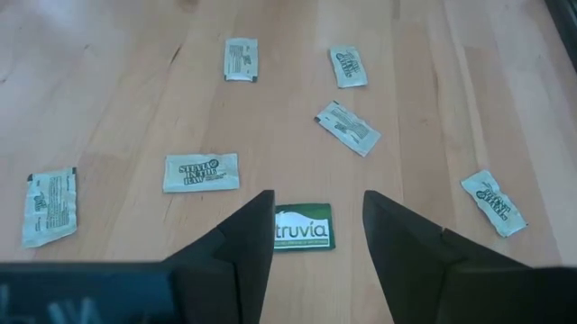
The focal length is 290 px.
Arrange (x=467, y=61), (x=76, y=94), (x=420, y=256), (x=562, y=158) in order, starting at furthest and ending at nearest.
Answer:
1. (x=467, y=61)
2. (x=562, y=158)
3. (x=76, y=94)
4. (x=420, y=256)

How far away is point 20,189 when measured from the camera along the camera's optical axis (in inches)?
9.06

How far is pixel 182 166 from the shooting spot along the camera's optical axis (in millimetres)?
253

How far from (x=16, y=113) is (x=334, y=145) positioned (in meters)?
0.287

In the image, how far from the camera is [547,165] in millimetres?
300

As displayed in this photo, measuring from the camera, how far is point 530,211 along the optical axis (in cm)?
27.4

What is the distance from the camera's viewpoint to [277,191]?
0.254m

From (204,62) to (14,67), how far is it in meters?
0.177

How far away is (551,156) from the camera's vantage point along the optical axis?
30.6 centimetres

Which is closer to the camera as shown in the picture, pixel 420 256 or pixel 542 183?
pixel 420 256

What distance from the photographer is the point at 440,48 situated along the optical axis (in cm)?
36.1

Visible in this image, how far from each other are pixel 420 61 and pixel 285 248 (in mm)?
272

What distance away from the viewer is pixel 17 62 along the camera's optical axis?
282 millimetres

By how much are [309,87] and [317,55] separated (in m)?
0.049

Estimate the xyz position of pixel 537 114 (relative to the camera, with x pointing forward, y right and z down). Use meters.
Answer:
(0.330, 0.287, -0.054)

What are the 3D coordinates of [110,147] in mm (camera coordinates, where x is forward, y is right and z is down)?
(255, -153, -13)

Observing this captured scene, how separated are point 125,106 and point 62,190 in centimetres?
9.0

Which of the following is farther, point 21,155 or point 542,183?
point 542,183

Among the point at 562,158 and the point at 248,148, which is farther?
the point at 562,158

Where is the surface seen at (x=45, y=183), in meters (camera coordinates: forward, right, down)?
(0.233, -0.193, 0.017)

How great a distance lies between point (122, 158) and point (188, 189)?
6.5 cm

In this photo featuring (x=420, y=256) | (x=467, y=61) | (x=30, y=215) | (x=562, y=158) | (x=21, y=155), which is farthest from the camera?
(x=467, y=61)

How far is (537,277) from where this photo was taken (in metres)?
0.039
